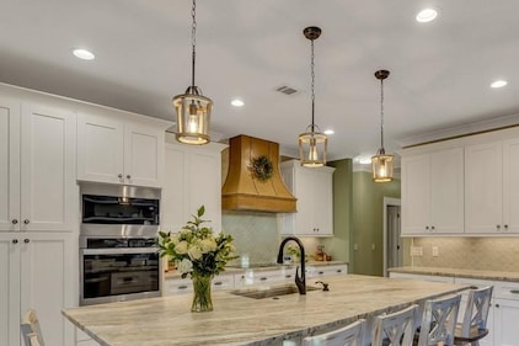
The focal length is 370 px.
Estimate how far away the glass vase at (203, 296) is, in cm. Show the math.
Edge pixels: (202, 275), (202, 312)
Real span: about 20.1 cm
Span in pixels = 312 - 275 = 37 px
Distance from the camera = focal length * real span / span in pixels = 370 * 20.1 / 37 = 201.0 cm
